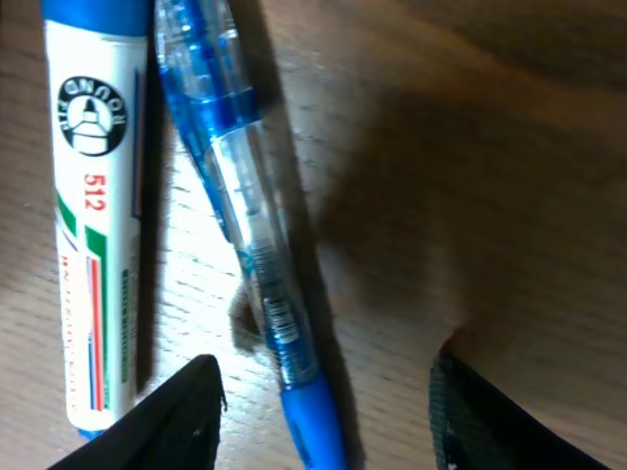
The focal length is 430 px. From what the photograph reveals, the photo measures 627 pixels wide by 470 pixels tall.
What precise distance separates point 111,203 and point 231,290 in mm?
32

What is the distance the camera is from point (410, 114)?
0.07 meters

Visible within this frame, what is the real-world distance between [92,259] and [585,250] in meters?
0.09

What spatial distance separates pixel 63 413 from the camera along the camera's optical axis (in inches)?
5.03

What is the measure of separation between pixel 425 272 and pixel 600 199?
0.03m

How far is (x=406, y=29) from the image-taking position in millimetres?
66

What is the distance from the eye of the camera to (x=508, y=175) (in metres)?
0.07

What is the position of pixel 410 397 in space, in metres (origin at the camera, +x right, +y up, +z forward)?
(0.023, -0.038, 0.098)

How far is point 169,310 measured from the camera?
10.0cm

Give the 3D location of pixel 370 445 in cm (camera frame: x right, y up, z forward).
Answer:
(1.5, -5.4, 10.8)

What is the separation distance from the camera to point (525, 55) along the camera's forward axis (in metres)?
0.06

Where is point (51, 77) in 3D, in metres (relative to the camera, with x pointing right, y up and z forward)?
(-0.039, 0.024, 0.064)

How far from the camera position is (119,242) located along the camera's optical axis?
3.12 inches

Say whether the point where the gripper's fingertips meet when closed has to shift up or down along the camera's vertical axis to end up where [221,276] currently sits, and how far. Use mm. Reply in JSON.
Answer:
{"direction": "up", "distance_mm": 25}

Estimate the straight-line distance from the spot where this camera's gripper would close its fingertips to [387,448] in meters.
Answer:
0.03

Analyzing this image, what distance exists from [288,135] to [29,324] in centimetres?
8.9

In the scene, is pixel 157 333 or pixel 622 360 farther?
pixel 157 333

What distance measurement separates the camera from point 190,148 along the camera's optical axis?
0.07m

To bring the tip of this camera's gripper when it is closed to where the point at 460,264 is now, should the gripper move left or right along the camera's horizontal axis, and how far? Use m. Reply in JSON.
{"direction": "right", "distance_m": 0.026}

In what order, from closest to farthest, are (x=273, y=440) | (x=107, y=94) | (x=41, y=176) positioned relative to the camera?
(x=107, y=94) < (x=41, y=176) < (x=273, y=440)

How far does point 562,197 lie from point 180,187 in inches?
2.77

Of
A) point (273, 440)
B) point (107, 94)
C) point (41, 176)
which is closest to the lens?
point (107, 94)

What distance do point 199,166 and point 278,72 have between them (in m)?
0.02

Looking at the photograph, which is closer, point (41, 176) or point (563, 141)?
point (563, 141)

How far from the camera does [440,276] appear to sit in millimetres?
82

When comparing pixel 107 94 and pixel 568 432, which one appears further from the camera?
pixel 568 432

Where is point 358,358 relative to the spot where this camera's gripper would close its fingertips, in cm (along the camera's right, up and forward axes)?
(0.8, 0.7, 0.1)
